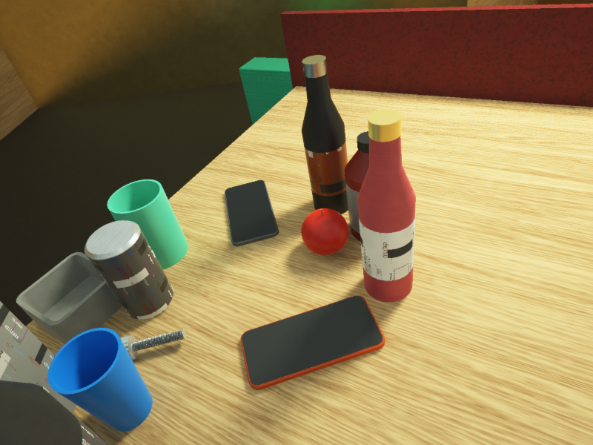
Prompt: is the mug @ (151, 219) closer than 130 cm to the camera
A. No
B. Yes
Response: B. Yes

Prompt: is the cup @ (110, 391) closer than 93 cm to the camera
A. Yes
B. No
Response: A. Yes

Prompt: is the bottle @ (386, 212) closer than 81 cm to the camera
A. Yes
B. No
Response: A. Yes

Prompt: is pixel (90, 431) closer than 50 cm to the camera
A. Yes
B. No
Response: A. Yes

